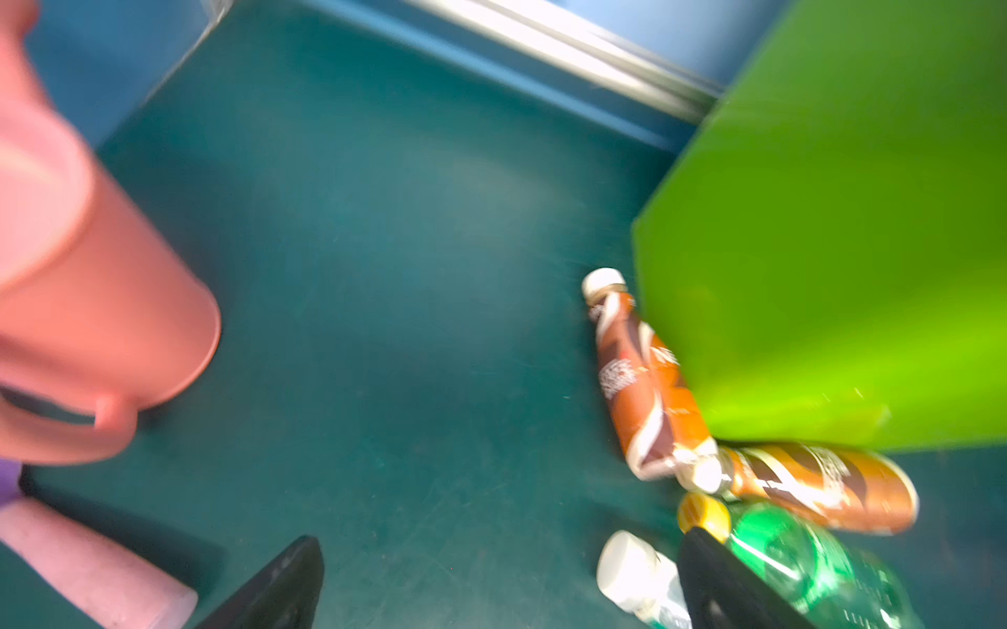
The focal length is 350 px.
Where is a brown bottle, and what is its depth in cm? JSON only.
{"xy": [666, 440], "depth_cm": 23.0}
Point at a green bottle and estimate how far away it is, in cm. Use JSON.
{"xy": [834, 582], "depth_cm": 22.3}
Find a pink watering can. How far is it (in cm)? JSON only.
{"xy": [110, 317], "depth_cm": 15.5}
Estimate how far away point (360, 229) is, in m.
0.293
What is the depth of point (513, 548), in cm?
23.7
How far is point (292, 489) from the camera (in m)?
0.216
